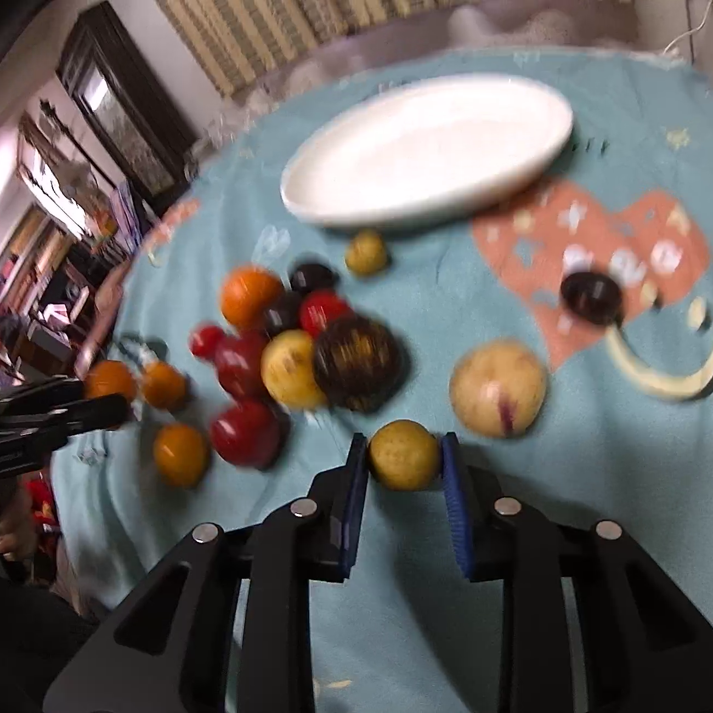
**Question:** Say the large pale yellow fruit near (498, 388) is blown leftward. Does it drift toward the edge or the middle of the image?
**Answer:** the middle

**Question:** A tight bounding box around the small yellow fruit near (405, 462) must grow to also include the lone dark fruit near (591, 295). Which side edge has to be pushed outward, the left or right one?
**Answer:** right

**Question:** To line the lone dark fruit near (591, 295) up vertically with the small yellow fruit near (405, 462) in the picture, must the lone dark fruit near (591, 295) slide to the left?
**Answer:** yes

**Question:** Which half of the frame is the worse place to drop a tool that must not touch the large pale yellow fruit near (498, 388), right or left?
**Answer:** right

